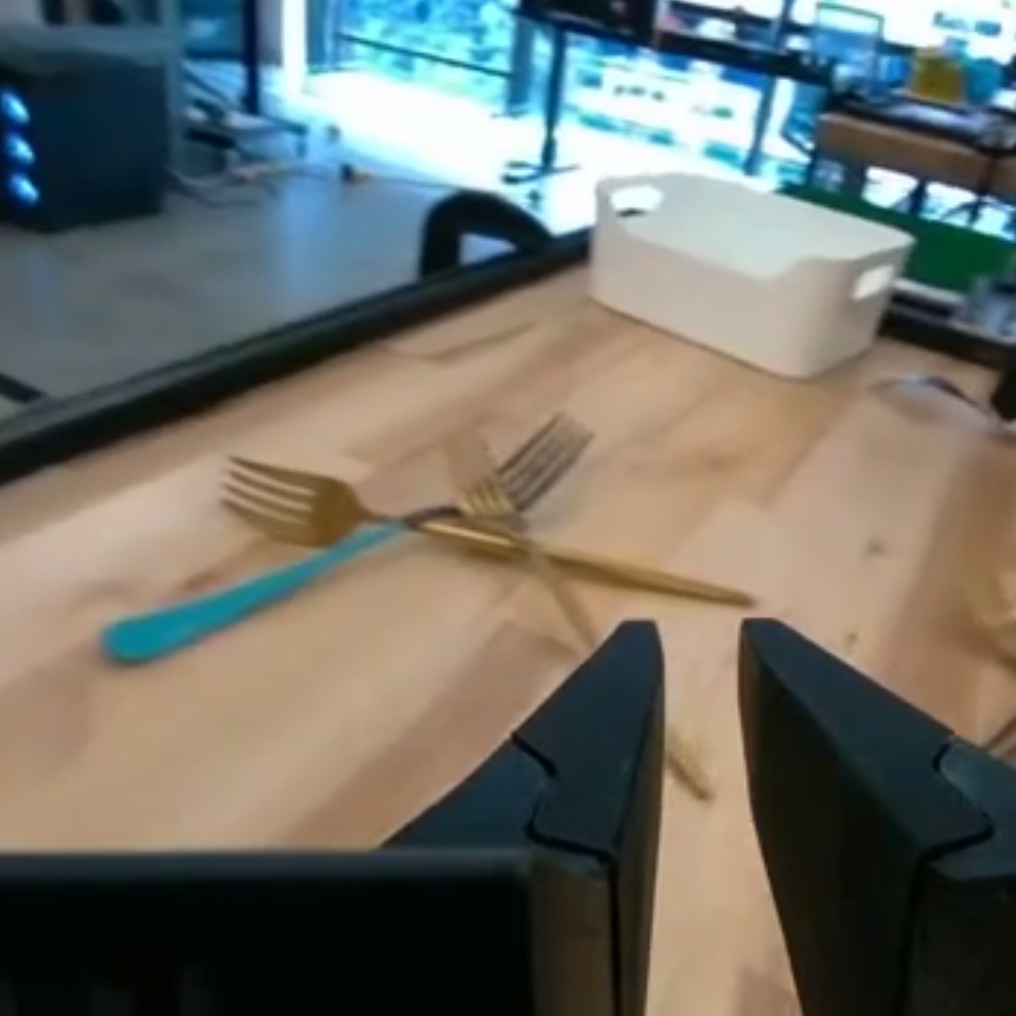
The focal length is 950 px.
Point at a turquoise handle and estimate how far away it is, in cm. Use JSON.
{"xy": [156, 633], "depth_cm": 30.9}
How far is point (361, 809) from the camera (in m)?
0.264
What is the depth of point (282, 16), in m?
4.090
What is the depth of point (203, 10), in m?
3.695
